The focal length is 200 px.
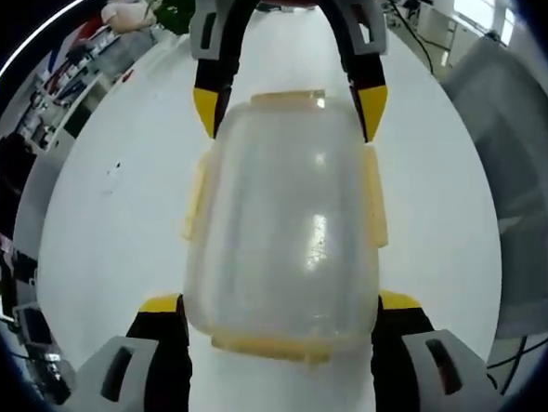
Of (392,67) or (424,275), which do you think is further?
(392,67)

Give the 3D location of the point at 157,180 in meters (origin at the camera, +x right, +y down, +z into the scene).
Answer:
(-0.158, -0.033, 0.233)

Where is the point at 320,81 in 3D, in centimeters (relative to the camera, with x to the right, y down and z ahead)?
(7.0, -18.8, 24.9)

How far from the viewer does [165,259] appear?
0.19m

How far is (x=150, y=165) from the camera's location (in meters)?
0.25

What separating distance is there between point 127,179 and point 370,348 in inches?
14.87

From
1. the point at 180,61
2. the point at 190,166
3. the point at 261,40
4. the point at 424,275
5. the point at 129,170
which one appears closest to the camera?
the point at 424,275

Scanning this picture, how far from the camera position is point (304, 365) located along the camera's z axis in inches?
4.88

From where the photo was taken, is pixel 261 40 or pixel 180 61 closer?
pixel 261 40

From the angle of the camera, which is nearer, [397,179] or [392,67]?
[397,179]

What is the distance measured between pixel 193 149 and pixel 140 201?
0.10 m

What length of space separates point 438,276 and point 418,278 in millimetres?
26

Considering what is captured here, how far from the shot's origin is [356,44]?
82mm

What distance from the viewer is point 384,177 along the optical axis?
177 mm

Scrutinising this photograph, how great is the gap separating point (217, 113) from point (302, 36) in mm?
400

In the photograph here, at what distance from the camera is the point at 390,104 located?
0.694ft

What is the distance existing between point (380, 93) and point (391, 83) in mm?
211

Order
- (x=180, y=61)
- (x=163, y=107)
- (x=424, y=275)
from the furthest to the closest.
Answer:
(x=180, y=61) → (x=163, y=107) → (x=424, y=275)

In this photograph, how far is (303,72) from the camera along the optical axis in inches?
10.49

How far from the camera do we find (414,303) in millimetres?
72

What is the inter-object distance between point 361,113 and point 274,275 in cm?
13.0

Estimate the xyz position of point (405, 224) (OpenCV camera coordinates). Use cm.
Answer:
(12.3, 1.8, 15.6)

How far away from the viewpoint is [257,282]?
132mm
